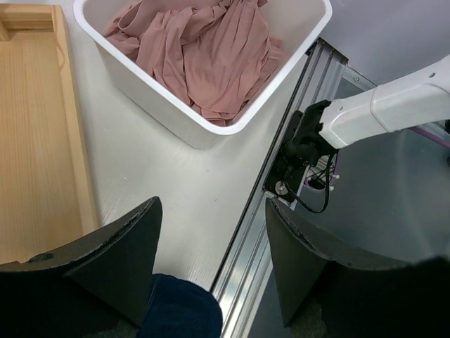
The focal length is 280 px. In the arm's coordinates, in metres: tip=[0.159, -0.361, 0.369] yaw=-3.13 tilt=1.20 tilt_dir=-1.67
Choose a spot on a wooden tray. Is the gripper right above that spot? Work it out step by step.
Wooden tray: at (47, 205)
Where the gripper would land: (164, 238)
Gap right in the image ≈ -0.189 m
Gap up in the image ≈ 0.043 m
Image right, in the arm's axes = (cos(yaw), sin(yaw)) = (cos(-3.13), sin(-3.13)) = (-1.000, -0.012)
Image up, in the arm's axes = (-sin(yaw), cos(yaw)) = (0.012, -1.000)
Move = gap right × image right + gap up × image up = -0.189 × (-1.000, -0.012) + 0.043 × (0.012, -1.000) = (0.190, -0.041) m
Goal = tip + move = (0.159, -0.361) + (0.190, -0.041) = (0.349, -0.402) m
Distance to move = √(0.190² + (-0.041)²) = 0.194 m
Lined up (within 0.02 m)? 0.194 ≥ 0.02, so no
